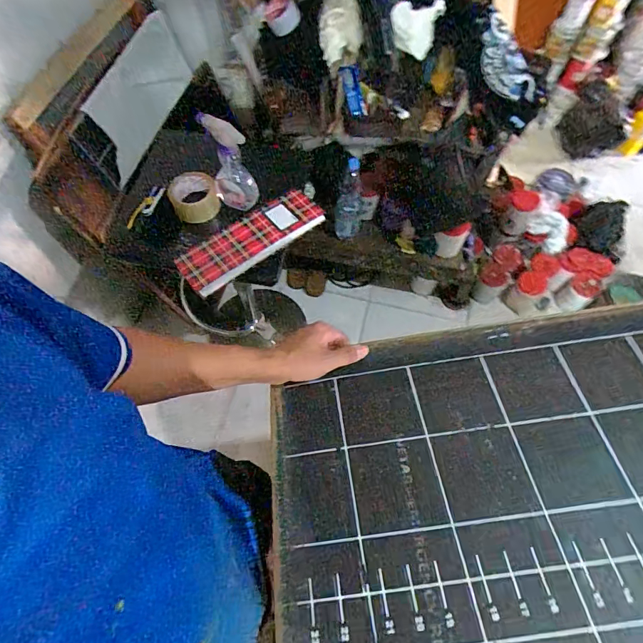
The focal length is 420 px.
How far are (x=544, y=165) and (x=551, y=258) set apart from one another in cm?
65.6

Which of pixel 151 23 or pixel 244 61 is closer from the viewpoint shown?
pixel 151 23

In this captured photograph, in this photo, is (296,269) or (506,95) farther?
(296,269)

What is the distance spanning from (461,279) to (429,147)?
1.931ft

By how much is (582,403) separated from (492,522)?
0.193 metres

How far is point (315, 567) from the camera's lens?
0.428 metres

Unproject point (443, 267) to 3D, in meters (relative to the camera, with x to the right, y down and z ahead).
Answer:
(0.473, -0.208, 1.611)

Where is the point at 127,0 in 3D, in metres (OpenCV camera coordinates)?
(-0.509, -0.842, 1.093)

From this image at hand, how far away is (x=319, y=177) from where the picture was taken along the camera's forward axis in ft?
4.656

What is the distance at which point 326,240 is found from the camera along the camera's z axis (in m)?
1.564

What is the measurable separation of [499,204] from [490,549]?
137.8 centimetres

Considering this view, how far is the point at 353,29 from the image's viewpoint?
40.71 inches

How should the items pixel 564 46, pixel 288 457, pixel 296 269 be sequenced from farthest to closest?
pixel 564 46, pixel 296 269, pixel 288 457

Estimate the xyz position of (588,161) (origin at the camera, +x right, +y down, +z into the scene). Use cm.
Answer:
(130.3, -78.1, 203.3)

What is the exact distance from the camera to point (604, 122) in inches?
76.50

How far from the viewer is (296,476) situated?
49.2 centimetres

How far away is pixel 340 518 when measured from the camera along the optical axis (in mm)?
458

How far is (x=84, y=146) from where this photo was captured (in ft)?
3.555

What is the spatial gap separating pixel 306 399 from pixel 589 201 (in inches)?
66.65

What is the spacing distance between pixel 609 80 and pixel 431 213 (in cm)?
136.8

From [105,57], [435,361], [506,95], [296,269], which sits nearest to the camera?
[435,361]

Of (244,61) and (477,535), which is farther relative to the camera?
(244,61)

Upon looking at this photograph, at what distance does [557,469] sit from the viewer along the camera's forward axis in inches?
18.56
